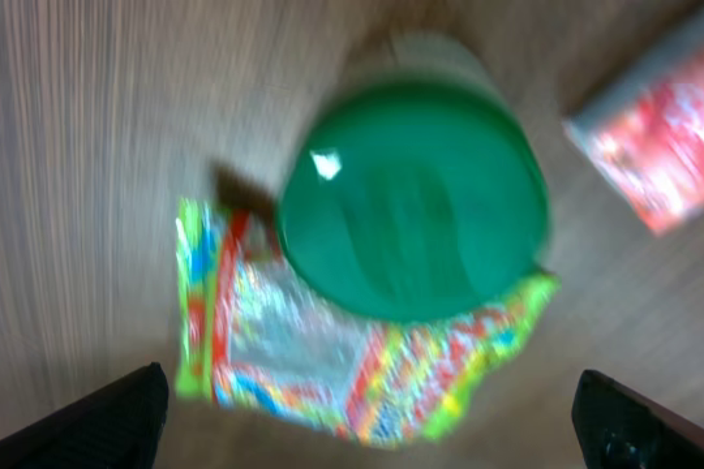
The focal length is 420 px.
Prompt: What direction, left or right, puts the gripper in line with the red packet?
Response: Right.

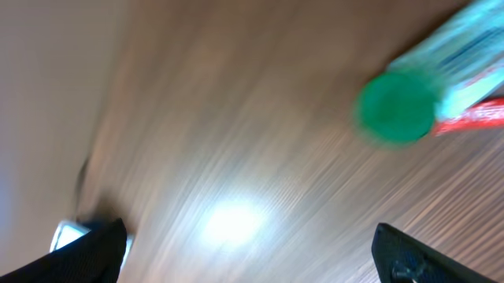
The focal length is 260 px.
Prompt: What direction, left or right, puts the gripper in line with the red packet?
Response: Right.

